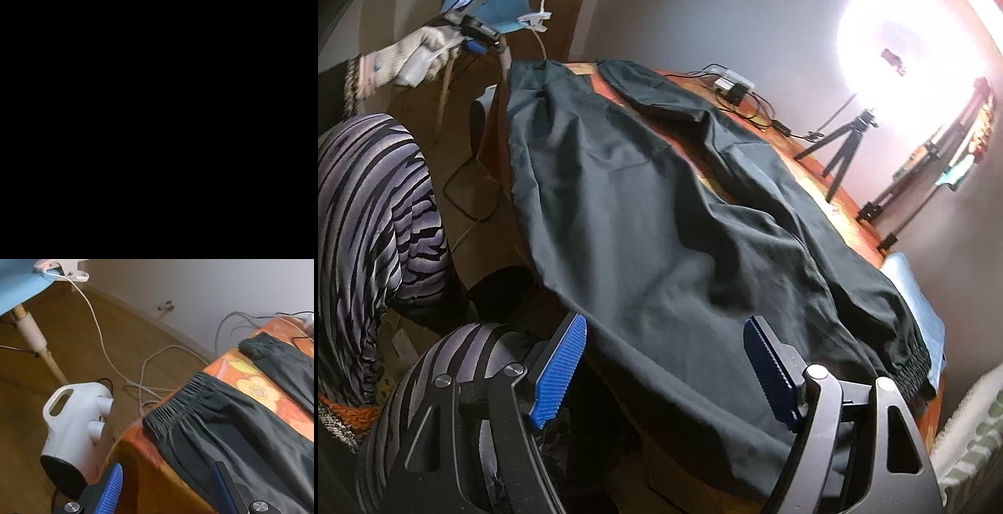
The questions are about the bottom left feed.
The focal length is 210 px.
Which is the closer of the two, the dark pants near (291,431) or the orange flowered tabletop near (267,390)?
The dark pants
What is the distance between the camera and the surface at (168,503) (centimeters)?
Approximately 18.7cm
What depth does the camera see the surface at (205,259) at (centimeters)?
Approximately 63.4cm
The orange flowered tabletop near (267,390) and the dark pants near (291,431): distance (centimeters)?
Approximately 7.2cm
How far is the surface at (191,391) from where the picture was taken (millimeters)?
Approximately 222mm
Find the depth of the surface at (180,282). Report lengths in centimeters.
Approximately 75.8cm
